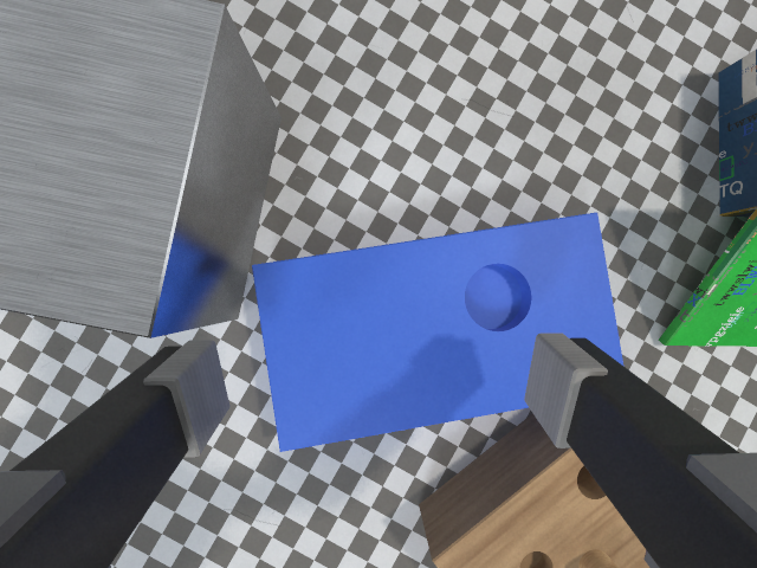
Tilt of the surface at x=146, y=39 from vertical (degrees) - 90 degrees
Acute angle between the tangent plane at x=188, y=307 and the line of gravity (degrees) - 0 degrees
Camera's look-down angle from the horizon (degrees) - 88 degrees
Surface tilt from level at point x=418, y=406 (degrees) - 0 degrees
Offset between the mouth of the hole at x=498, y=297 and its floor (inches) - 0.3 inches
